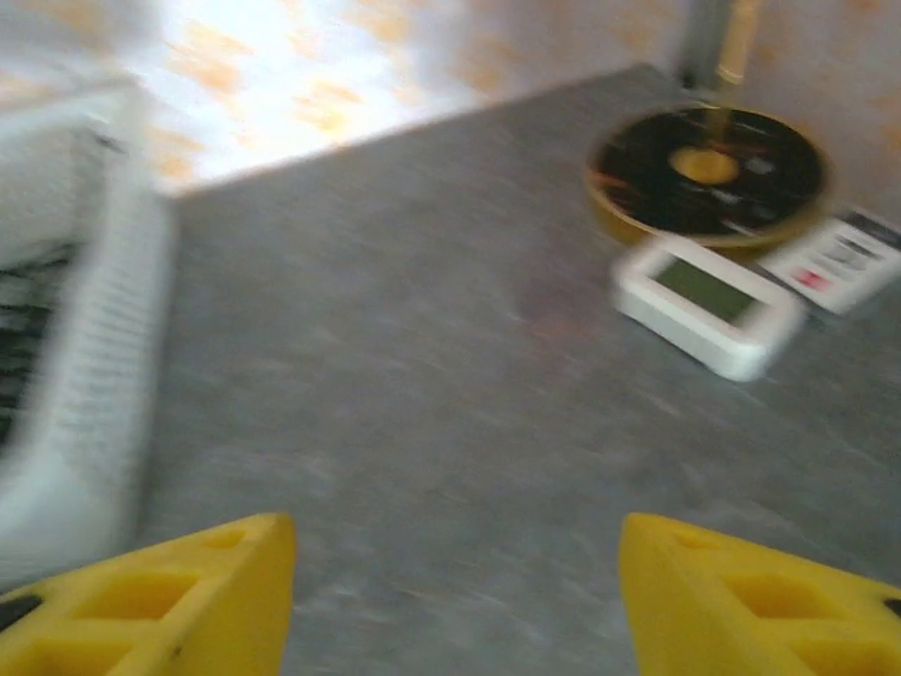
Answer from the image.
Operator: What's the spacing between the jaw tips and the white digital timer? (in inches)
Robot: Measured at the fingertips, my distance to the white digital timer is 9.7in.
